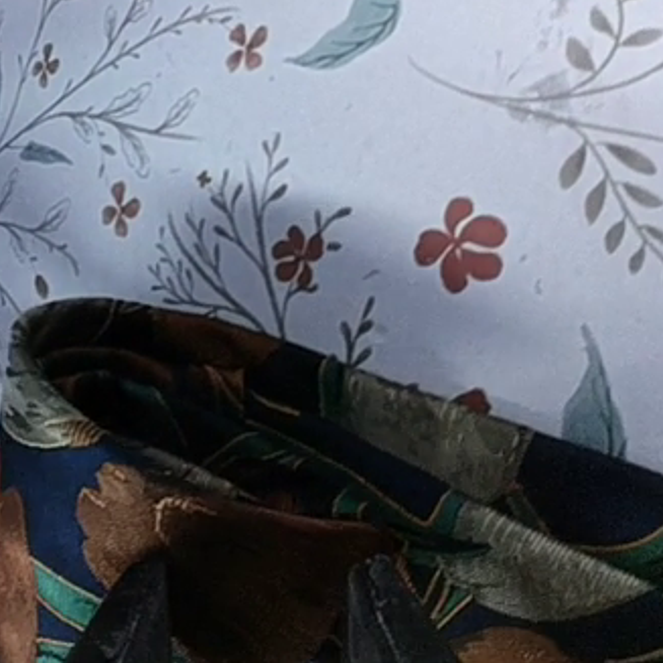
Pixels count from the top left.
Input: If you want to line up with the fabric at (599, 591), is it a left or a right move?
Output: right
